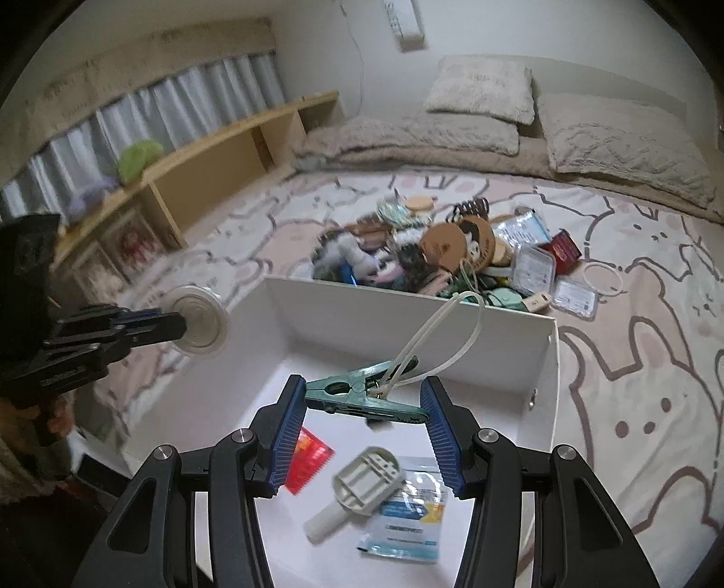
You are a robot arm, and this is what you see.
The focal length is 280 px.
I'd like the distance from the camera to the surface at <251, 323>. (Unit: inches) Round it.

12 inches

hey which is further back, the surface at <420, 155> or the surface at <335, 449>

the surface at <420, 155>

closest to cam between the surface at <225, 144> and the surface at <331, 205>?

the surface at <331, 205>

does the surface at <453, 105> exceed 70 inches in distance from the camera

no

